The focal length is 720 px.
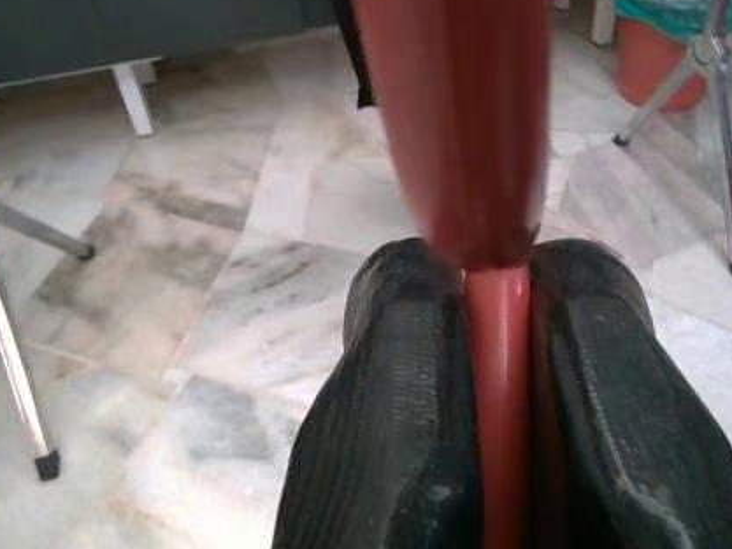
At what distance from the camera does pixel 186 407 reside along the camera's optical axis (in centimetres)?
105.6

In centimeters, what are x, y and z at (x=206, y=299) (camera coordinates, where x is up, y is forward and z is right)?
(-3.8, 120.9, -26.3)

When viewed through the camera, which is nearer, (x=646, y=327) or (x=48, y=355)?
(x=646, y=327)

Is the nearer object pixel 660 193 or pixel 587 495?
pixel 587 495

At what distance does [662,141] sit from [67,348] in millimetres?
1161

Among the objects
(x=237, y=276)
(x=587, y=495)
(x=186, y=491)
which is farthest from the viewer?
(x=237, y=276)

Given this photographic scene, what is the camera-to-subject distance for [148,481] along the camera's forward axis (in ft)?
3.223

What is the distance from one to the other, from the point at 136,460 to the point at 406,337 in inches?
40.05

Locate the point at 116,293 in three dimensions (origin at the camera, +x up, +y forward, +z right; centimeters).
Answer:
(-3.0, 123.8, -41.6)

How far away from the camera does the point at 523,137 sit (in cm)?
7.0

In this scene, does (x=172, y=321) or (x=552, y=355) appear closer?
(x=552, y=355)

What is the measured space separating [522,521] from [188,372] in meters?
1.071

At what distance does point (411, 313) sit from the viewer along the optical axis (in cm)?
7.3

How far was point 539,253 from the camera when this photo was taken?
0.083 m

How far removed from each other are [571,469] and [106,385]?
112.3 centimetres

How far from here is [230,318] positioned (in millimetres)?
1170

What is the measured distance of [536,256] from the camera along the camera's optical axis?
3.27 inches

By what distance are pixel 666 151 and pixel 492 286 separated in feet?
4.714

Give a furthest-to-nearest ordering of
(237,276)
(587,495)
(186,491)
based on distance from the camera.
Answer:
(237,276) > (186,491) > (587,495)

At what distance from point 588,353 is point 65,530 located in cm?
101.7

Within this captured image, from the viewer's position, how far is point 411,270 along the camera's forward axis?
80 millimetres

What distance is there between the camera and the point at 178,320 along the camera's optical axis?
118.0 centimetres

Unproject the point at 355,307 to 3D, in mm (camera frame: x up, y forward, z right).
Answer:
(-4, 85, -1)
